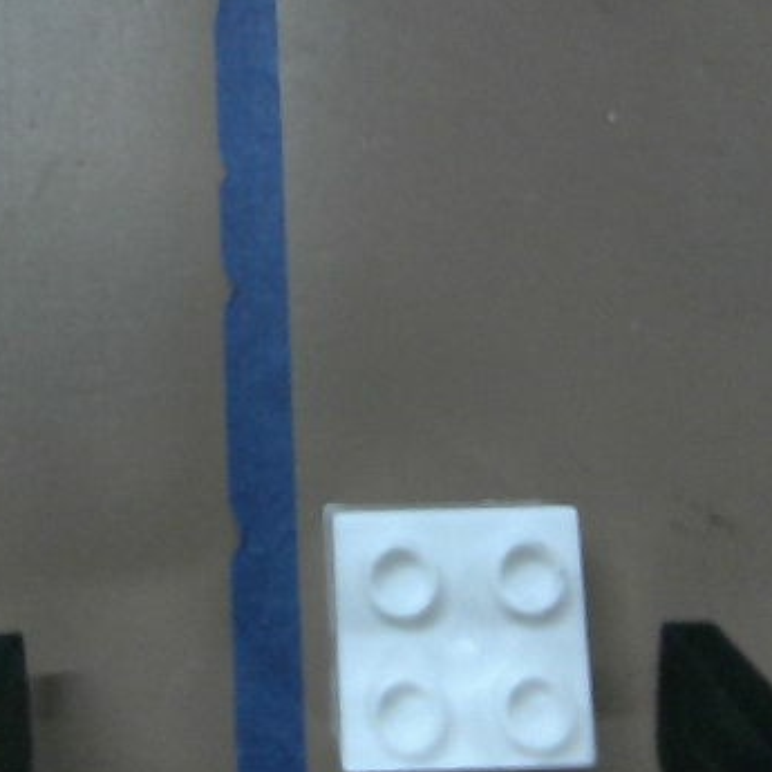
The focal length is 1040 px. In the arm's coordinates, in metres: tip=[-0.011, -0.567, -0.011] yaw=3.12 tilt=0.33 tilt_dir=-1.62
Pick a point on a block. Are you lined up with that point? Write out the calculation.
Block: pixel (457, 603)
Going straight down, the gripper lands at: (336, 654)
Gap right in the picture ≈ 0.015 m
Gap up in the picture ≈ 0.009 m
Picture right, in the arm's axes = (cos(yaw), sin(yaw)) = (cos(3.12), sin(3.12)) = (-1.000, 0.022)
Picture up, in the arm's axes = (-sin(yaw), cos(yaw)) = (-0.022, -1.000)
Move = gap right * picture right + gap up * picture up = 0.015 * (-1.000, 0.022) + 0.009 * (-0.022, -1.000) = (-0.015, -0.009) m
Target = tip + move = (-0.011, -0.567) + (-0.015, -0.009) = (-0.026, -0.576) m
Length of the move = sqrt((-0.015)^2 + (-0.009)^2) = 0.017 m
Lined up (within 0.02 m)? 0.017 < 0.02, so yes
